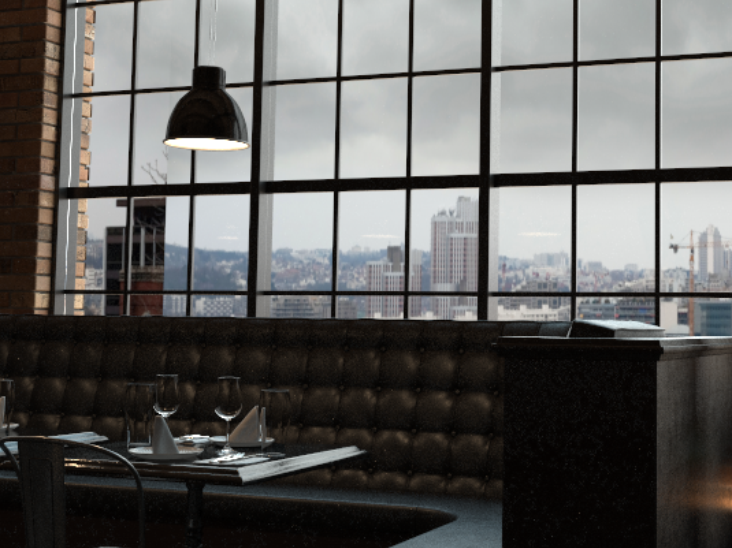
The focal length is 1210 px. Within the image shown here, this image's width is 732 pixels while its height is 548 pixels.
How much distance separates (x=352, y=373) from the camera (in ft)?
17.4

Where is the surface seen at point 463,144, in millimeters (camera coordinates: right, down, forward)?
(466, -624, 5792)

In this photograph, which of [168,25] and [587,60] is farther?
[168,25]

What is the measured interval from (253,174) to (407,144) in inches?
32.3

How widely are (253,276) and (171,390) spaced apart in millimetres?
2019

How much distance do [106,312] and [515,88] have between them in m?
2.52

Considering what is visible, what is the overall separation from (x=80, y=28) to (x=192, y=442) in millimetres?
3283

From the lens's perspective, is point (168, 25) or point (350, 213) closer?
point (350, 213)

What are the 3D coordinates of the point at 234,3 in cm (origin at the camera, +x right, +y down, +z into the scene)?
(-68, -142, 637)

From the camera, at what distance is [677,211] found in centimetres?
534

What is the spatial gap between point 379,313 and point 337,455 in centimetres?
187

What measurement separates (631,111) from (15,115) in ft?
10.9

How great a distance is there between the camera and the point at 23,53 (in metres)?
6.67

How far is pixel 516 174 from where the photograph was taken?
18.5 feet

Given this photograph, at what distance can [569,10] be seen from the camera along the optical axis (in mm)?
5595

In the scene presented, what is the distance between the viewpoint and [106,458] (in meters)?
3.85

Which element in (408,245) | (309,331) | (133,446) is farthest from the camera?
(408,245)

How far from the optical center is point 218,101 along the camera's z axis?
160 inches

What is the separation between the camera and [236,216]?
6306 millimetres

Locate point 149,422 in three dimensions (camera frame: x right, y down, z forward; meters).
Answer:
(-0.74, 0.51, 4.29)

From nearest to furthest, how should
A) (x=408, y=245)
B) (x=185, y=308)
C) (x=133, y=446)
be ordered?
1. (x=133, y=446)
2. (x=408, y=245)
3. (x=185, y=308)

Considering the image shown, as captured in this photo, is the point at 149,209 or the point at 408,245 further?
the point at 149,209

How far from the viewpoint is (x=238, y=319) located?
18.5 feet
